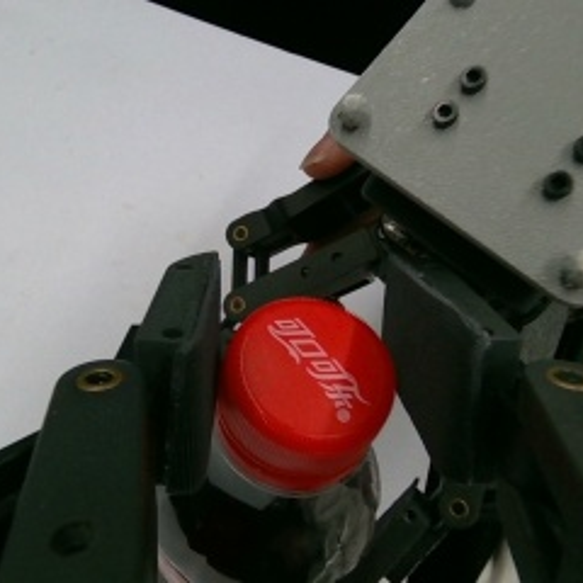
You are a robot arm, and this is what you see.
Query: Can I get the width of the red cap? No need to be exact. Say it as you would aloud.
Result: thirty millimetres
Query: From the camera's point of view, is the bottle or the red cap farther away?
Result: the bottle
